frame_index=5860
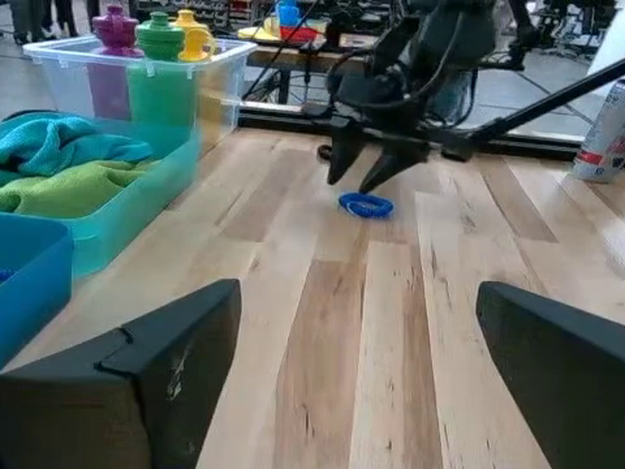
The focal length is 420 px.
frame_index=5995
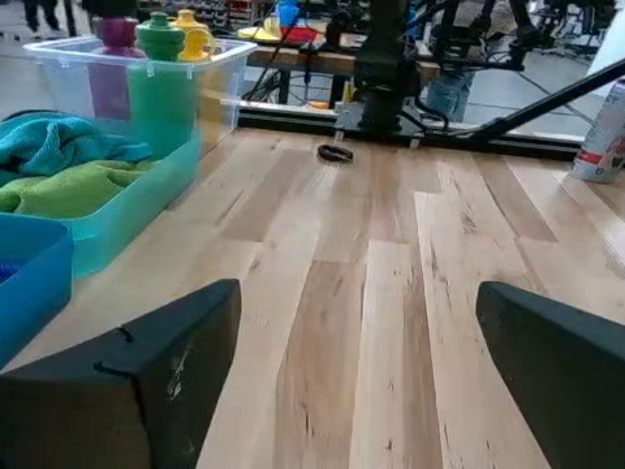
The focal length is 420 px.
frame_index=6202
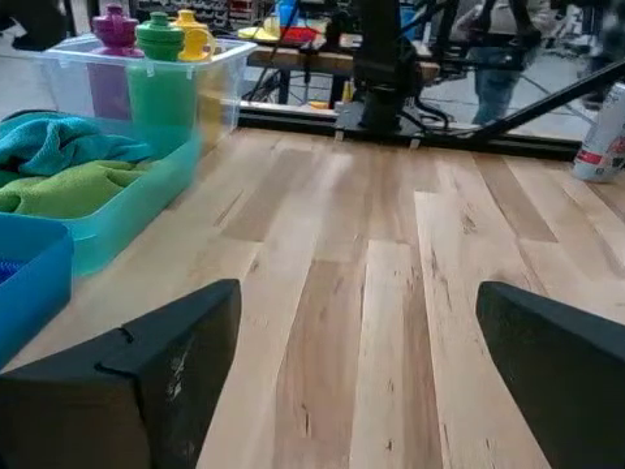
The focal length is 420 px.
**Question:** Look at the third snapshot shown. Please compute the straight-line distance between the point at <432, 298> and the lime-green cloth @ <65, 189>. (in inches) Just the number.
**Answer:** 14

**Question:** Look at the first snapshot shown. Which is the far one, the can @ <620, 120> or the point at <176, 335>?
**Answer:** can @ <620, 120>

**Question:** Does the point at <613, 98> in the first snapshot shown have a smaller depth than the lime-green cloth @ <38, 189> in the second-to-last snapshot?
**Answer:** No

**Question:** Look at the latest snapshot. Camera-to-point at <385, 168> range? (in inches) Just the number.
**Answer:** 26

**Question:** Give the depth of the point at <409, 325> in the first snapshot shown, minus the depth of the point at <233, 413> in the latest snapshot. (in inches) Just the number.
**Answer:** 3

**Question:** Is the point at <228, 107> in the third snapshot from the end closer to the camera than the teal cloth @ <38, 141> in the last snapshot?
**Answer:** No

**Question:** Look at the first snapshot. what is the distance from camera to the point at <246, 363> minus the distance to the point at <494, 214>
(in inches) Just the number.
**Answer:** -10

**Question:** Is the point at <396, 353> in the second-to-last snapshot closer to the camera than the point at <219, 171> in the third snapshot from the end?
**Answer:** Yes

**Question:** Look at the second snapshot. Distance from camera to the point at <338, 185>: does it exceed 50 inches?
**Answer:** No

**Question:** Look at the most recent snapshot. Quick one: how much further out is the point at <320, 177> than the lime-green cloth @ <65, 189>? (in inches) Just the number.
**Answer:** 8

